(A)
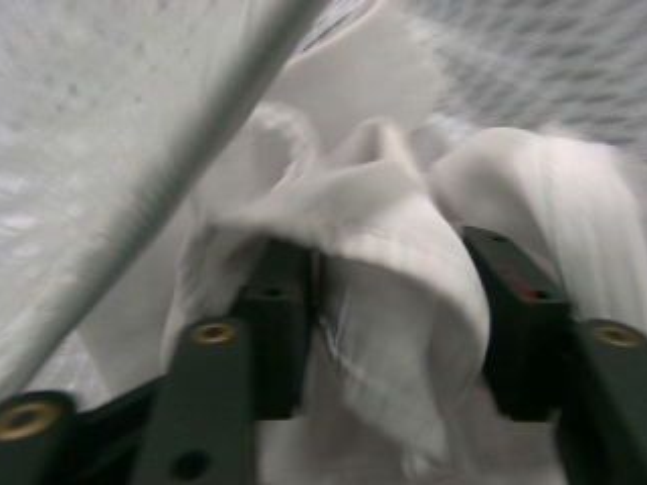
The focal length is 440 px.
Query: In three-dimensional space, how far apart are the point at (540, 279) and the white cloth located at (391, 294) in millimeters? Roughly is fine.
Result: Somewhere around 28 mm.
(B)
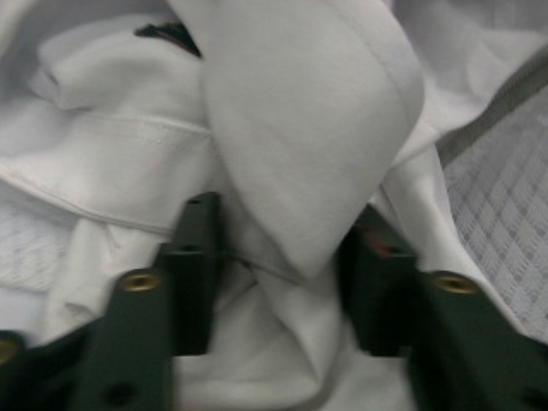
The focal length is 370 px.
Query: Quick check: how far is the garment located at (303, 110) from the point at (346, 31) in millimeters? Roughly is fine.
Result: I'd say 17 mm.
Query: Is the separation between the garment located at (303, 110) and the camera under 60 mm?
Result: no
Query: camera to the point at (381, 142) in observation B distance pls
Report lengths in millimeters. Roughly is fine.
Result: The camera is 80 mm from the point at (381, 142) in observation B.
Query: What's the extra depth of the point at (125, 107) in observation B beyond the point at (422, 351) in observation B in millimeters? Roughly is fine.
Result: 48 mm, approximately.
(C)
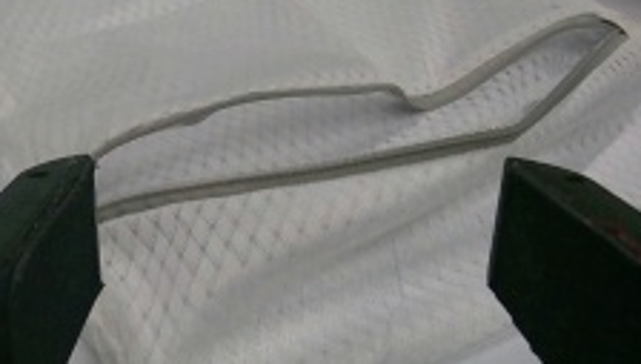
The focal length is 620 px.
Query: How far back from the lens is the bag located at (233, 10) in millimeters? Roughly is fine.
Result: The depth is 281 mm.
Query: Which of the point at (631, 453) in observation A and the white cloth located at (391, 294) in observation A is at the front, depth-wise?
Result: Closer: the point at (631, 453) in observation A
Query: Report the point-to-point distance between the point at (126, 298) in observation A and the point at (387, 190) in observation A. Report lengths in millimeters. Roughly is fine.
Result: I get 112 mm.
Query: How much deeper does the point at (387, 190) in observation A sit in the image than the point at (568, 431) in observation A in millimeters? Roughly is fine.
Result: The gap is 33 mm.
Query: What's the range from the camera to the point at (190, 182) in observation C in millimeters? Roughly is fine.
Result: That's 204 mm.
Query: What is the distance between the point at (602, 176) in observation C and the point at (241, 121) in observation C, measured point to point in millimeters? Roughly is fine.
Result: Roughly 130 mm.
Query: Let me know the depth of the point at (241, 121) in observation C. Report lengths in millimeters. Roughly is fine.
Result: It's about 226 mm away.
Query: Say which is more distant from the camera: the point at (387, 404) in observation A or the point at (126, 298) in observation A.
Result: That's the point at (126, 298) in observation A.
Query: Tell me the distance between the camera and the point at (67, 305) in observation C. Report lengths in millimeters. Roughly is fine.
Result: Depth: 83 mm.
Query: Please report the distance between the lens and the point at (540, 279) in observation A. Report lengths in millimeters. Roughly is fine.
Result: Somewhere near 81 mm.
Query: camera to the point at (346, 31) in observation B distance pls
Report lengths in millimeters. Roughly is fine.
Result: 75 mm.
